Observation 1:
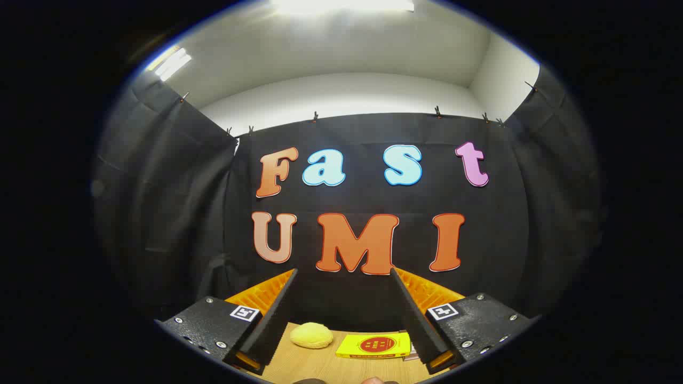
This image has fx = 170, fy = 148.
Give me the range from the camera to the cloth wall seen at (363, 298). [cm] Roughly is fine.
Roughly 68 cm.
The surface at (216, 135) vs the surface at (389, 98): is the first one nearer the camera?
yep
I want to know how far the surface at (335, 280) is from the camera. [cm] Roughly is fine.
74 cm, roughly.
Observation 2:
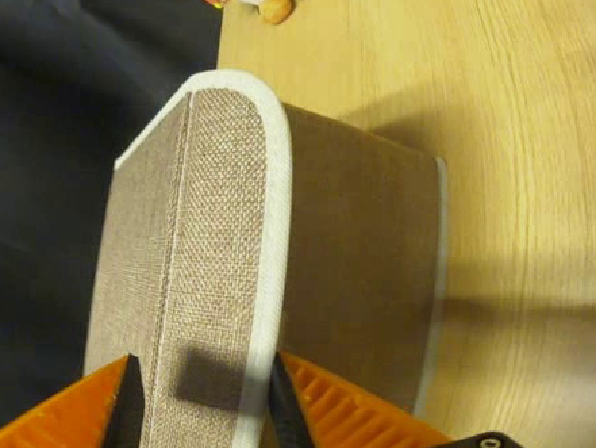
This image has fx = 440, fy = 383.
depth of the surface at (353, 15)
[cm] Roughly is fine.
Close to 40 cm.
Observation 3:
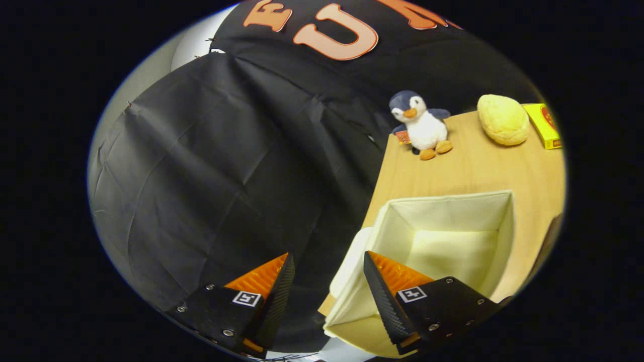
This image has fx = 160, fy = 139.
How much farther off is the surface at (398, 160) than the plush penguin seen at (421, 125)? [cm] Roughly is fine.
15 cm, approximately.
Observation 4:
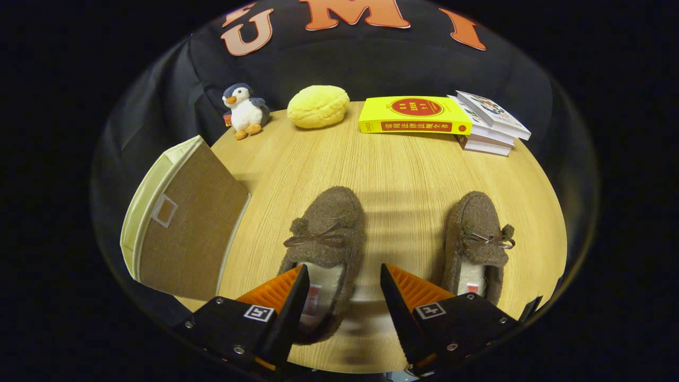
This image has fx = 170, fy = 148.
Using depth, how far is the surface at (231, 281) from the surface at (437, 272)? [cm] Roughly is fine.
Estimated: 32 cm.
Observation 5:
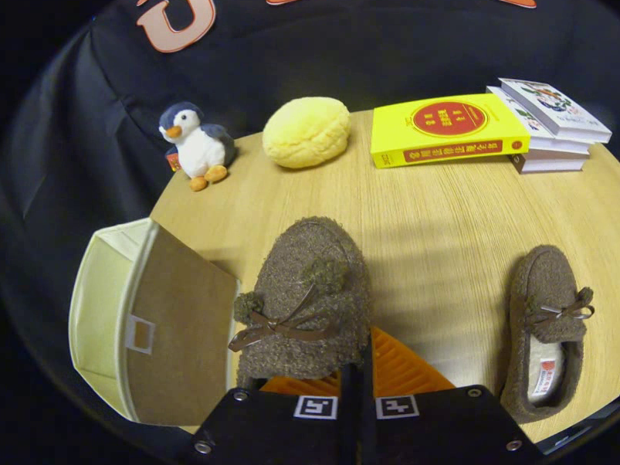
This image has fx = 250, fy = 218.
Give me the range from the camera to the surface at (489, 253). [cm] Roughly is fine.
26 cm or so.
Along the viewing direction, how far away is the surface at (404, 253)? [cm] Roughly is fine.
Maybe 30 cm.
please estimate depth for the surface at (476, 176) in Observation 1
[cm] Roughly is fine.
72 cm from the camera.
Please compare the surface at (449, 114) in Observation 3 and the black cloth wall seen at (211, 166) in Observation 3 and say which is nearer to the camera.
It looks like the surface at (449, 114) in Observation 3 is nearer.
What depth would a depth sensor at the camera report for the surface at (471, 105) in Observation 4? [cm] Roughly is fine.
That's 33 cm.
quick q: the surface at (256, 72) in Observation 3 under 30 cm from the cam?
nope
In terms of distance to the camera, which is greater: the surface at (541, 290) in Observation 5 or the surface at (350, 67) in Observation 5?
The surface at (350, 67) in Observation 5 is the farther one.
